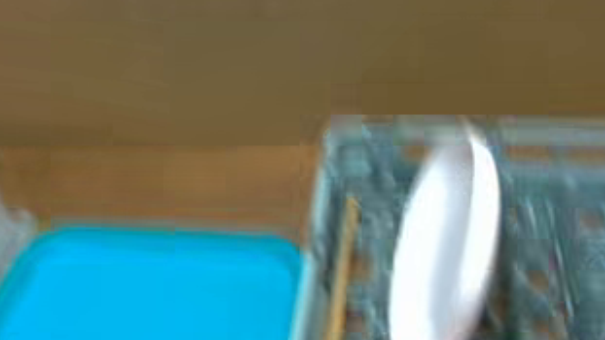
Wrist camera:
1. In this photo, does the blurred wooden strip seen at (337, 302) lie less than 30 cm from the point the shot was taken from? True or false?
False.
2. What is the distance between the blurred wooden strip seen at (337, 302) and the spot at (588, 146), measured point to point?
Somewhere around 26.9 cm.
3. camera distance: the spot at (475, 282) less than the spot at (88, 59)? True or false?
True.
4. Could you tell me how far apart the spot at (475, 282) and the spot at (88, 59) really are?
52.3 cm or so.
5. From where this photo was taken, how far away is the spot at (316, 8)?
It's about 64.5 cm away.
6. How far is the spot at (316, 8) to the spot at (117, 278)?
It comes to 33.8 cm.
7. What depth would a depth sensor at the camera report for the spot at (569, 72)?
About 66.5 cm from the camera.
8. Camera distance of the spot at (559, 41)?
Approximately 64.2 cm.
